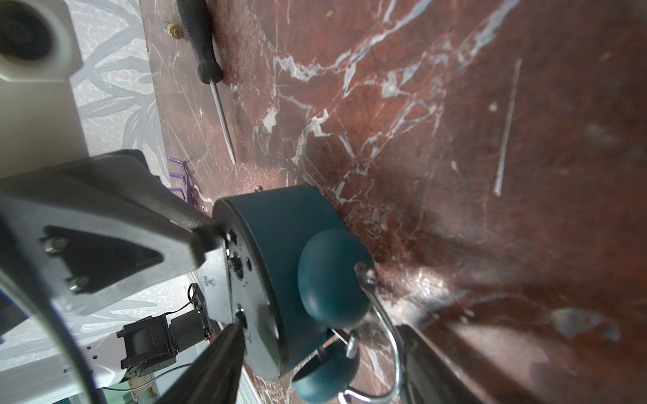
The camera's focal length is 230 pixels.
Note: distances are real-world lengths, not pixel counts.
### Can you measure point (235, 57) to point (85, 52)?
about 0.58 m

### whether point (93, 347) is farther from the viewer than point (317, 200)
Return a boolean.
true

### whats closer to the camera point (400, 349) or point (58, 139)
point (400, 349)

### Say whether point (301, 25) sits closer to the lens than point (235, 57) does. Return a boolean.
true

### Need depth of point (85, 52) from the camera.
about 0.50 m

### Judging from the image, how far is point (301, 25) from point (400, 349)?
about 0.15 m

